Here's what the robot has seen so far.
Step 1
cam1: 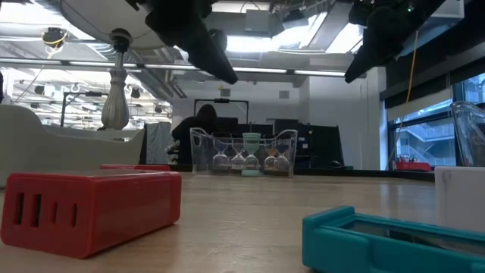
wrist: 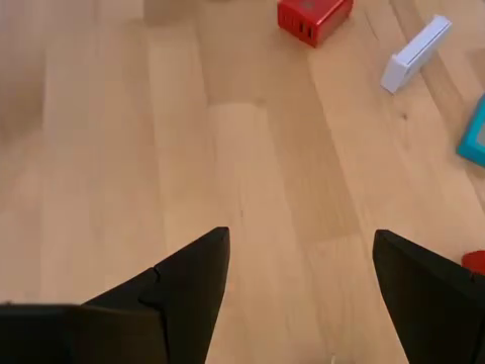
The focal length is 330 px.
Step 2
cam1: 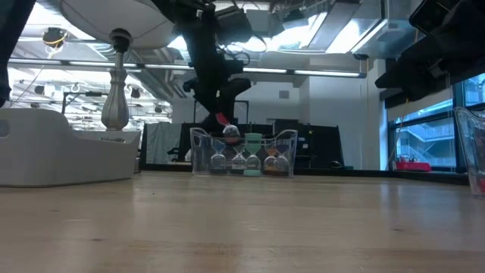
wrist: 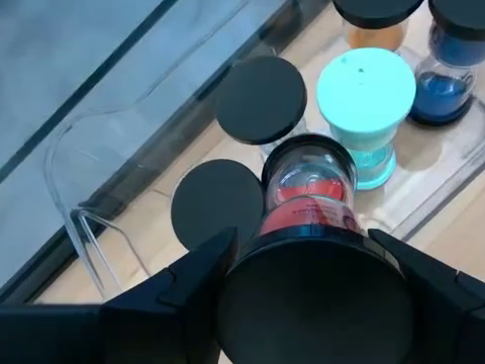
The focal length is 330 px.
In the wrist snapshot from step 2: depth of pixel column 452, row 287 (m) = 0.062
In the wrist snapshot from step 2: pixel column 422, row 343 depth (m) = 0.067
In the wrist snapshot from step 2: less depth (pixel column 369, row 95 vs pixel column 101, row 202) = pixel column 369, row 95
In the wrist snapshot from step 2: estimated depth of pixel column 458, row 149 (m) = 0.214
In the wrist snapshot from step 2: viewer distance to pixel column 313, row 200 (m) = 0.095
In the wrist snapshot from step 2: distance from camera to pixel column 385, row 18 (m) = 0.149
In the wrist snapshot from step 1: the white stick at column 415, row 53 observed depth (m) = 0.243
